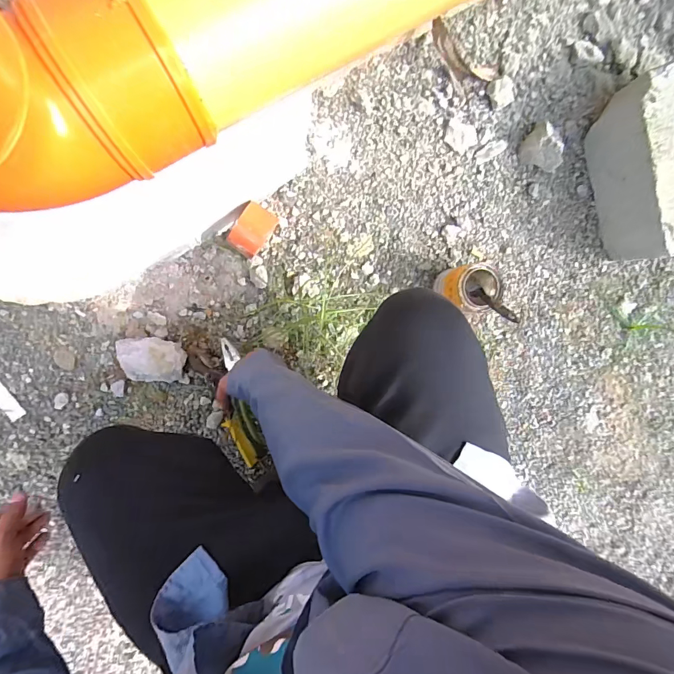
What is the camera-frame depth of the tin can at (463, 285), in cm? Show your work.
Edges: (432, 288), (501, 288)
True size across the line of sight ≈ 12.0 cm
Size in pixels = 501 − 432 = 69 px
Focal length ≈ 400 px
Distance from the camera = focal length × true size ÷ size in pixels = 400 × 12.0 ÷ 69 = 69.6 cm
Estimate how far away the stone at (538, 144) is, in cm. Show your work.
Edges: (546, 121), (546, 172)
True size across the line of sight ≈ 9.1 cm
Size in pixels = 172 − 121 = 51 px
Distance from the camera = focal length × true size ÷ size in pixels = 400 × 9.1 ÷ 51 = 71.4 cm
